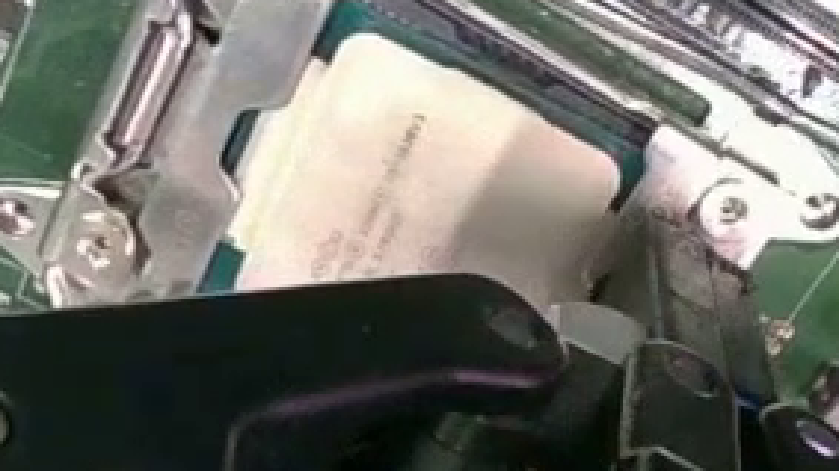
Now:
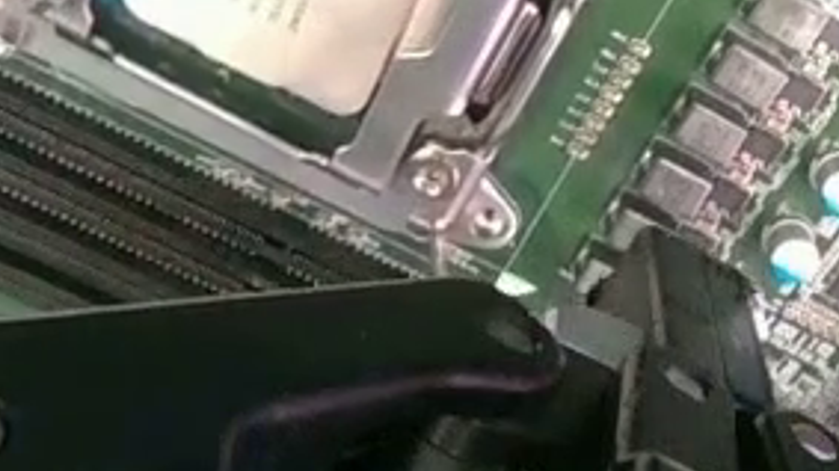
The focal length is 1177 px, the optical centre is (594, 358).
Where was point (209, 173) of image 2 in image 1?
hidden
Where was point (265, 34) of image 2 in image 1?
hidden
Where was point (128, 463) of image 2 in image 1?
on the gripper
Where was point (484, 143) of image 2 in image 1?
hidden
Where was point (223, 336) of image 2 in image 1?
on the gripper
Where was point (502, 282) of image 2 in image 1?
out of view
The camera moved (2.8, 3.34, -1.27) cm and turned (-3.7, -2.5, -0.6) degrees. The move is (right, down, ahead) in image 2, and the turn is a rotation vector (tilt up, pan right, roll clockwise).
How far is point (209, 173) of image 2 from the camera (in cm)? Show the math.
Match in image 1: hidden, so can't triangulate
Estimated depth ~ 19.4 cm
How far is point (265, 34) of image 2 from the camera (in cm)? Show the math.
Match in image 1: hidden, so can't triangulate
Estimated depth ~ 17.4 cm
